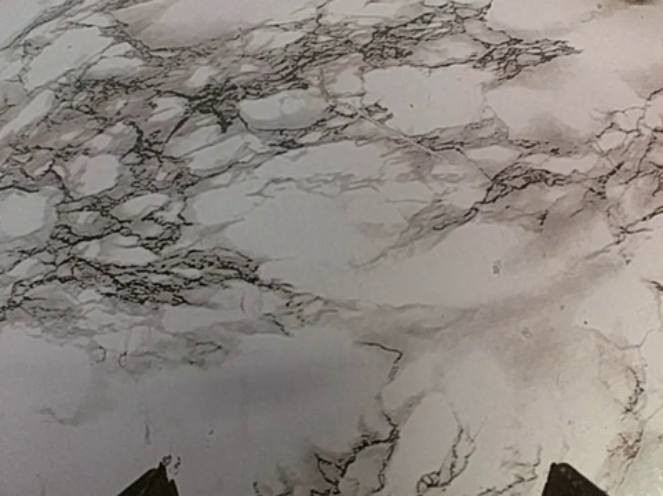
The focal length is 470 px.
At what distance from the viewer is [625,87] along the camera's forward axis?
0.21 meters

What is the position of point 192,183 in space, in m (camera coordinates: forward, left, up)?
(0.191, 0.059, 0.027)

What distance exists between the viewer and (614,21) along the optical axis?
0.23m

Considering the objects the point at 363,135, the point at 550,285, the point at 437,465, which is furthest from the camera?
the point at 363,135

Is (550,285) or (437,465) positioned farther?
(550,285)

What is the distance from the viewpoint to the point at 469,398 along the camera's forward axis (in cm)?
15.6

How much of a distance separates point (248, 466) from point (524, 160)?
6.61 inches

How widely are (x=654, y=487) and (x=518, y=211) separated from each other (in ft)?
0.43

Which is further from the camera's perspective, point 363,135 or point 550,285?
point 363,135

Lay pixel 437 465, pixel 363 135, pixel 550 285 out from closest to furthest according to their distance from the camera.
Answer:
pixel 437 465 < pixel 550 285 < pixel 363 135

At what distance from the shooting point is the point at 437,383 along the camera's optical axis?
15.9 centimetres

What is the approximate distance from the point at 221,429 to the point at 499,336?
0.354ft

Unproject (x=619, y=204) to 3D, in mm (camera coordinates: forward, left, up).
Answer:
(183, -130, 20)

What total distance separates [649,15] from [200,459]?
0.35 meters

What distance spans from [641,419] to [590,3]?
9.54 inches

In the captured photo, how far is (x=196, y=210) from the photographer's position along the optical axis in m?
0.19

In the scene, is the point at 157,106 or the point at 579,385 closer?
the point at 579,385

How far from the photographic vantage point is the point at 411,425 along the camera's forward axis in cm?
15.4

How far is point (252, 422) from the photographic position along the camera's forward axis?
156 mm

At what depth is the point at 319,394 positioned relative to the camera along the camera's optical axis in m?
0.16

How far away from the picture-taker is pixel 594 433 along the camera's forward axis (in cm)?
14.8

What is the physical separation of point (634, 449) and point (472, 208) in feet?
0.40

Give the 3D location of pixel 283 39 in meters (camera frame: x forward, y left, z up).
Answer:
(0.220, 0.025, 0.106)
